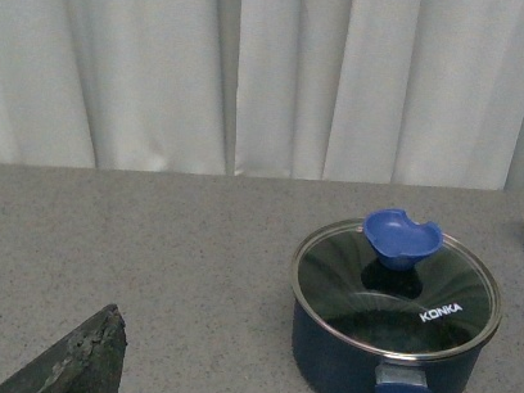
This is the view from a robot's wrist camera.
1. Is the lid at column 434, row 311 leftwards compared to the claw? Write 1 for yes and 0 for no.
0
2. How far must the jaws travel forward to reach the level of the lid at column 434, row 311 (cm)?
23.8
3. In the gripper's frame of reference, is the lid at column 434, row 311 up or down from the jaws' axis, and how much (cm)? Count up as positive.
-18.9
